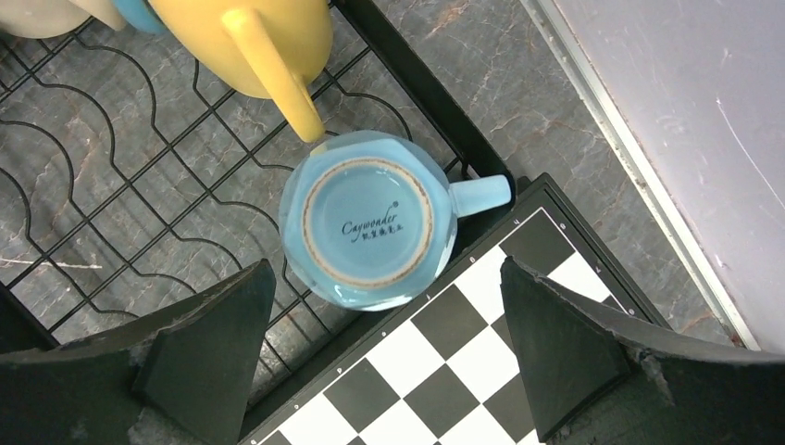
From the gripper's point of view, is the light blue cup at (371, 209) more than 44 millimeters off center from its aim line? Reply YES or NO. NO
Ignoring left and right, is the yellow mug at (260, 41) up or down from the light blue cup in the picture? up
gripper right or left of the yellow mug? right
